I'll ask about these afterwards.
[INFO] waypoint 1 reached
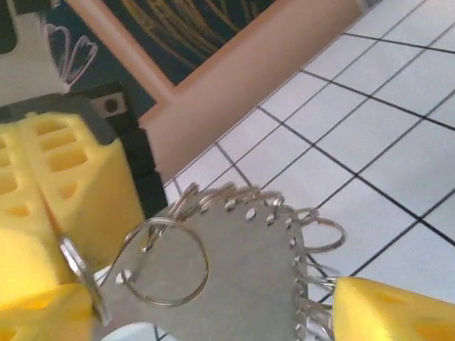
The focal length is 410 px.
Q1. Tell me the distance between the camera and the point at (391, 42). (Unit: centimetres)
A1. 61.0

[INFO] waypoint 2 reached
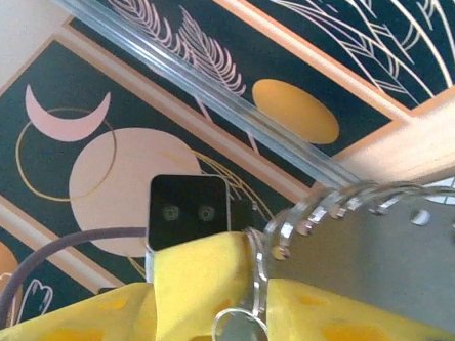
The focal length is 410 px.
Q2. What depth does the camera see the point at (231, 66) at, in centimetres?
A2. 73.2

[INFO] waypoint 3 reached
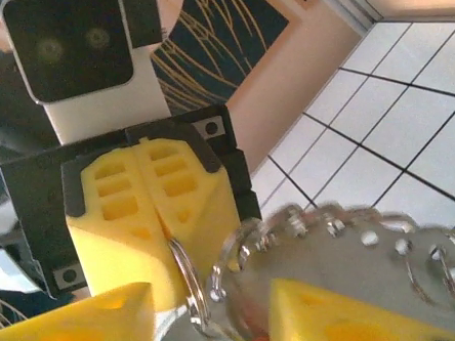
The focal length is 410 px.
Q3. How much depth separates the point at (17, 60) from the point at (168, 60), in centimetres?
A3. 58.3

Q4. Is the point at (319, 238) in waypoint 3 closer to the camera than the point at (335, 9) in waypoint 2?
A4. Yes

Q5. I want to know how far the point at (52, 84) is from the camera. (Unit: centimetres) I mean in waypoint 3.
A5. 15.0

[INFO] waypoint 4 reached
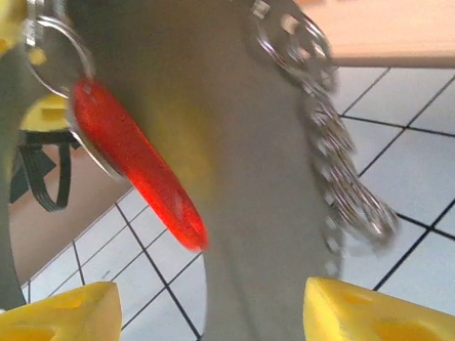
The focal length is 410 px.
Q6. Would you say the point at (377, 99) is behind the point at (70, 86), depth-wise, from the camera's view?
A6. Yes

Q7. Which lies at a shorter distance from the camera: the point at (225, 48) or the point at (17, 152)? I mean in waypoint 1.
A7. point at (17, 152)

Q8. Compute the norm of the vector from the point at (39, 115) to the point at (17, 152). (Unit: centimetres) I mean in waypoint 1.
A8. 2.3

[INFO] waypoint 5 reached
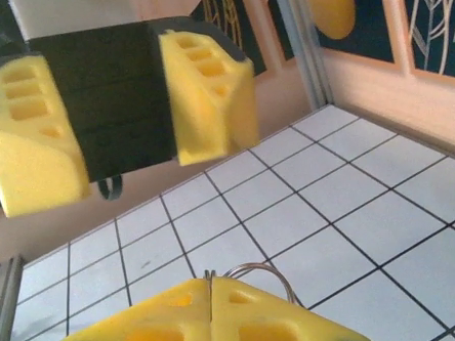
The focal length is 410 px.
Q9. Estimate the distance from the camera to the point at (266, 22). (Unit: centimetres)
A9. 80.5

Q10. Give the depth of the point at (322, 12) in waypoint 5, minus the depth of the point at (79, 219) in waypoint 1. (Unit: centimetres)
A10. 65.9

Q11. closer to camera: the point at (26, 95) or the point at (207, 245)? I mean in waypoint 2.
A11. point at (207, 245)

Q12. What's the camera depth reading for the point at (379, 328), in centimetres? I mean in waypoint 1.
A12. 7.2

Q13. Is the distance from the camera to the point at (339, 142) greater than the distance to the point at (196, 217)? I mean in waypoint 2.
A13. Yes

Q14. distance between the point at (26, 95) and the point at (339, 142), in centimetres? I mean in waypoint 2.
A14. 61.0

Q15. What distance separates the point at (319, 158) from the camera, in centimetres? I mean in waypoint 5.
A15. 70.9

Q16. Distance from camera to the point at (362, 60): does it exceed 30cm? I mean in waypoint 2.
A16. Yes

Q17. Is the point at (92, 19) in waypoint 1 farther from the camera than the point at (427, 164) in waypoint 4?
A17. Yes

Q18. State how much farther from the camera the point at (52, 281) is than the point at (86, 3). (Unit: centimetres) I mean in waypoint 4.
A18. 56.1

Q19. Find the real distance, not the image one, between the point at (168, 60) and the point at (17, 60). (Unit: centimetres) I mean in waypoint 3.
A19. 60.5

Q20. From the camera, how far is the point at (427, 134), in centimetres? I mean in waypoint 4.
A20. 41.3

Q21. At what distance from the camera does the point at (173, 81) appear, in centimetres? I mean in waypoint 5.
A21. 15.8

